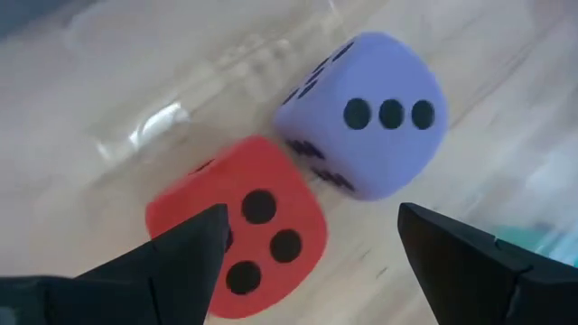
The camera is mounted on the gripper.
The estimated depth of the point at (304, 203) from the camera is 150 mm.
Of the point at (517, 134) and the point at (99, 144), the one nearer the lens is the point at (99, 144).
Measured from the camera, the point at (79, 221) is 191 mm away.
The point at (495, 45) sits 292 mm from the camera.
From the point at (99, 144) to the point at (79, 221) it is 53 mm.
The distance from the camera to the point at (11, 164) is 176 mm.
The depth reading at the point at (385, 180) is 165 mm.
